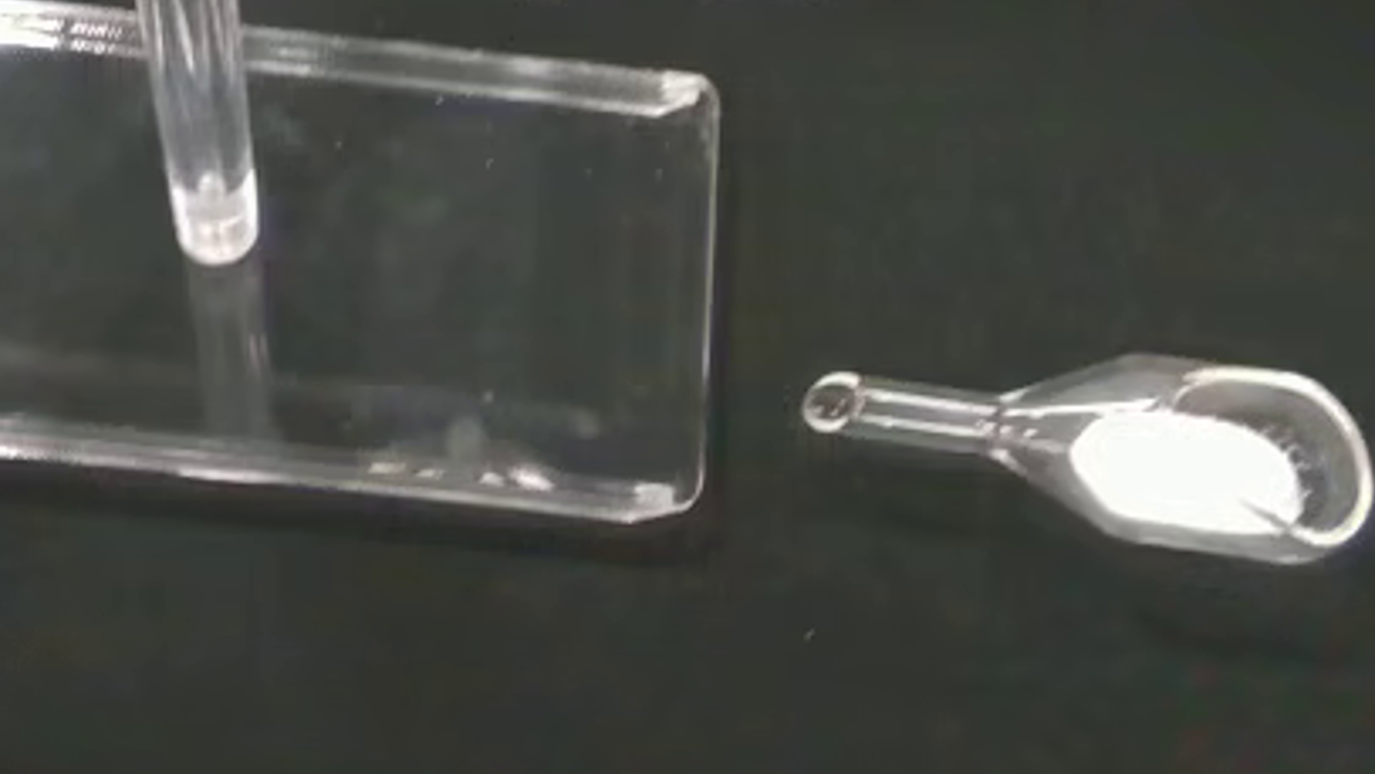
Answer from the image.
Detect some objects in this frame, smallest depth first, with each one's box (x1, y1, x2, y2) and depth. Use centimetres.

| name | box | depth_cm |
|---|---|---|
| white powder | [1071, 412, 1304, 537] | 40.0 |
| glass weighing scoop | [801, 358, 1375, 564] | 40.1 |

